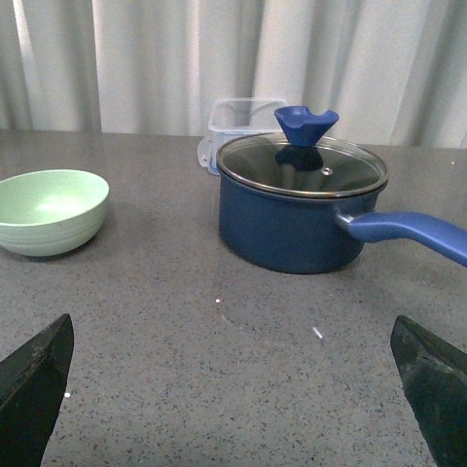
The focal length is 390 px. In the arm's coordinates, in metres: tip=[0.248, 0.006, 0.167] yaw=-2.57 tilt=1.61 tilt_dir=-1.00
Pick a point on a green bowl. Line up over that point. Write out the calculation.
Green bowl: at (42, 210)
Where the gripper would land: below the picture
Offset right in the picture ≈ -0.194 m
Offset up in the picture ≈ 0.346 m
Picture right, in the arm's axes = (cos(yaw), sin(yaw)) = (cos(-2.57), sin(-2.57)) = (-0.841, -0.541)
Picture up, in the arm's axes = (-sin(yaw), cos(yaw)) = (0.541, -0.841)
Move = offset right · picture right + offset up · picture up = -0.194 · (-0.841, -0.541) + 0.346 · (0.541, -0.841) = (0.350, -0.186) m
Target = tip + move = (0.248, 0.006) + (0.350, -0.186) = (0.598, -0.180) m
Distance to move = √(0.350² + (-0.186)²) = 0.396 m
Lined up already (within 0.02 m)? 0.396 ≥ 0.02, so no
